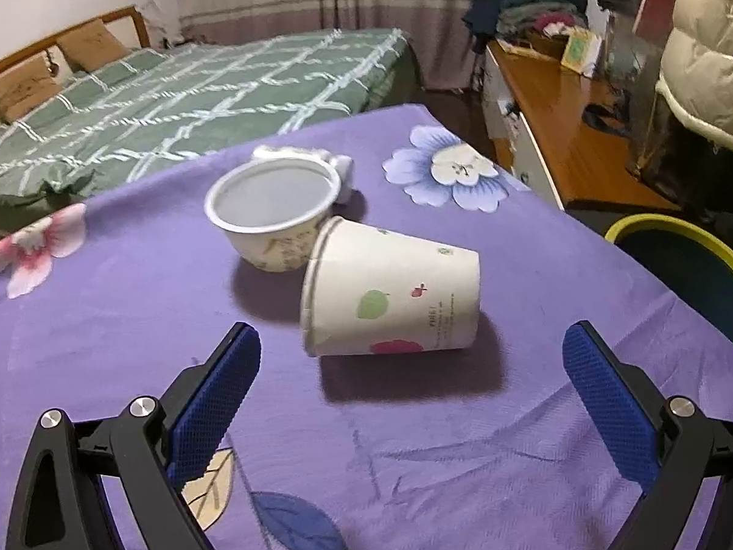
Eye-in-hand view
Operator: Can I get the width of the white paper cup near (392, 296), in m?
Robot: 0.088 meters
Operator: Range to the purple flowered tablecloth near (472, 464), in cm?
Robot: 15.3 centimeters from the camera.
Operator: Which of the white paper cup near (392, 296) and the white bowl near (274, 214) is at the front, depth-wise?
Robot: The white paper cup.
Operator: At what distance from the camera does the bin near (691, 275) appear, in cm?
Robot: Its depth is about 39.1 centimeters.
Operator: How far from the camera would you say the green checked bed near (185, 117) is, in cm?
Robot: It's about 101.3 centimeters away.
